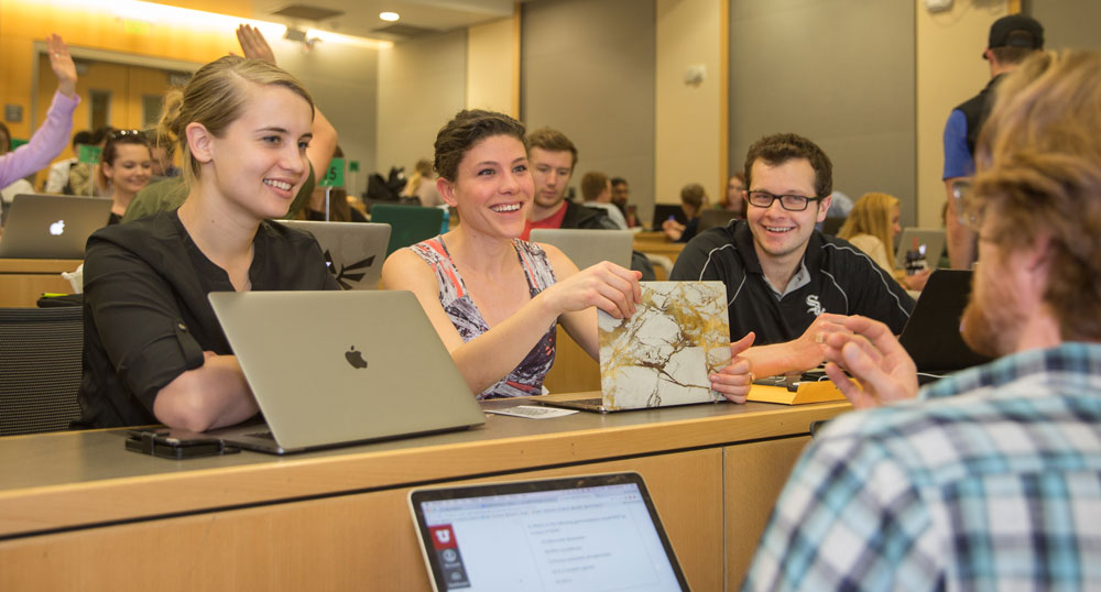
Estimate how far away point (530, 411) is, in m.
1.35
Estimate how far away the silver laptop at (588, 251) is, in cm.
330.9
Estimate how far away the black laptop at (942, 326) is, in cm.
154.3
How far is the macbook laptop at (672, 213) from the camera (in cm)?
853.9
